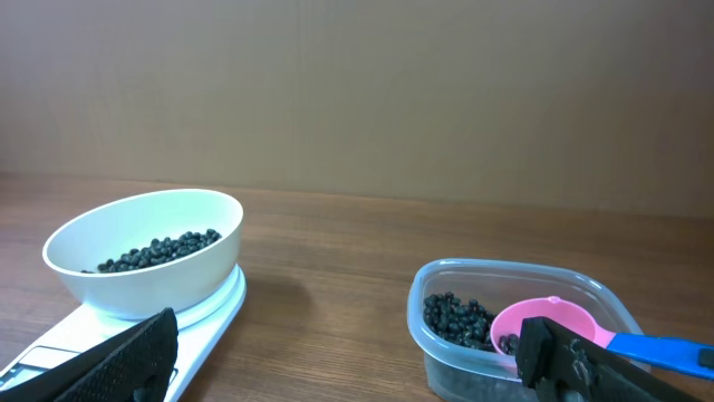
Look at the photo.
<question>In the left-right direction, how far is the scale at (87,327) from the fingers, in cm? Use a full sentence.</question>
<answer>Relative to the jaws, the side-to-side position of the scale is 24.1 centimeters left.</answer>
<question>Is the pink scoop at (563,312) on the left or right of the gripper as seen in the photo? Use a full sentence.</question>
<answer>The lateral correction needed for the pink scoop at (563,312) is to the right.</answer>
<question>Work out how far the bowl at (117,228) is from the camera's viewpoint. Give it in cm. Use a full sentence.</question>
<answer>The bowl at (117,228) appears at a camera distance of 38.4 centimeters.</answer>
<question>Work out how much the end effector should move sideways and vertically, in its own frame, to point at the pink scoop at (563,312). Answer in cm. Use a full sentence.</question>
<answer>The in-plane displacement from the gripper axis to the pink scoop at (563,312) amounts to 16.1 centimeters right and 12.1 centimeters down.</answer>
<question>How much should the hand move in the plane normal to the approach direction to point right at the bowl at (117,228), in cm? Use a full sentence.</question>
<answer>The alignment correction needed for the bowl at (117,228) in the end effector's frame is 25.4 centimeters left and 11.6 centimeters down.</answer>
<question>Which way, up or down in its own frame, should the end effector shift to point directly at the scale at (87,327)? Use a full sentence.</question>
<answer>For pointing at the scale at (87,327), the required vertical shift in the tool frame is down.</answer>
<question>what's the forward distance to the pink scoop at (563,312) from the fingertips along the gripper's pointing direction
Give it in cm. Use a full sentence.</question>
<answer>The axial distance from the jaws to the pink scoop at (563,312) is 14.4 centimeters.</answer>
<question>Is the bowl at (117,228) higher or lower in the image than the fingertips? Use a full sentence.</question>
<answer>In the image, the bowl at (117,228) appears higher than the fingertips.</answer>
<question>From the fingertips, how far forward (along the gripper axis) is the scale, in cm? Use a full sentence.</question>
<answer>The forward offset of the scale from the gripper's fingertips along the gripper's pointing direction is 17.3 centimeters.</answer>
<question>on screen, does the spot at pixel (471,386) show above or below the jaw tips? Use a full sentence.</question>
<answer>The spot at pixel (471,386) appears below the jaw tips in the camera image.</answer>
